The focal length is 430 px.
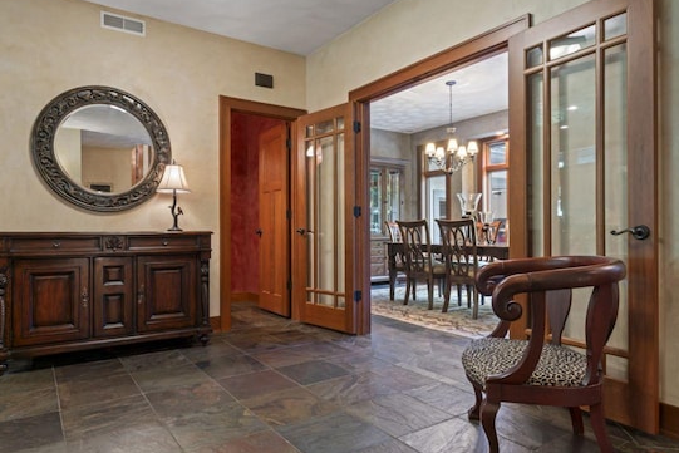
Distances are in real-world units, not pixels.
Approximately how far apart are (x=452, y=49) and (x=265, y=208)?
112 inches

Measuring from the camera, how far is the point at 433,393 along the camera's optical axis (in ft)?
8.00

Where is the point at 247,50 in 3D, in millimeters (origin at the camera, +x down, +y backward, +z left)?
(-1728, -4211, 904)

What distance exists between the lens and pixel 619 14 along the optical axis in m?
2.04

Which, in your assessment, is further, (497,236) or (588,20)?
(497,236)

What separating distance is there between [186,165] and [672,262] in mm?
3532

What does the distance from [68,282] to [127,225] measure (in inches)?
29.7

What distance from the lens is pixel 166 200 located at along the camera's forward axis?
12.3ft

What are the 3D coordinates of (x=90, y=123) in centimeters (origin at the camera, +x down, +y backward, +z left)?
(-84, -345, 202)

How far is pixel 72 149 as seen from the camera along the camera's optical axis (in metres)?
3.36

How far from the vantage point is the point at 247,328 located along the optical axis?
413 centimetres

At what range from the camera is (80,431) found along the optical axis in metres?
1.96

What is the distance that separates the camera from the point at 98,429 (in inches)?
77.9

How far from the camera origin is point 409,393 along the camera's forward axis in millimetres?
2436

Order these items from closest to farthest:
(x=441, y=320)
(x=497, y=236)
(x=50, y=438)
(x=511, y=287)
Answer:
(x=511, y=287), (x=50, y=438), (x=441, y=320), (x=497, y=236)

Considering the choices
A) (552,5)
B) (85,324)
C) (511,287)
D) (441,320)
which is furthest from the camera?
(441,320)

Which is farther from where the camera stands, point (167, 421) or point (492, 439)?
point (167, 421)

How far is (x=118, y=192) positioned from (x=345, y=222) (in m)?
1.95

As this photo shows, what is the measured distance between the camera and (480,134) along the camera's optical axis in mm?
7061

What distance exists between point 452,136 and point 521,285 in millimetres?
5732

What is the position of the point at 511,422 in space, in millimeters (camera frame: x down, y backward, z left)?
(955, -2087, -837)

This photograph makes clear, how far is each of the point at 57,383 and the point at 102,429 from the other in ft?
2.91

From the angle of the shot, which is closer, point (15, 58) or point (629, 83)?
point (629, 83)
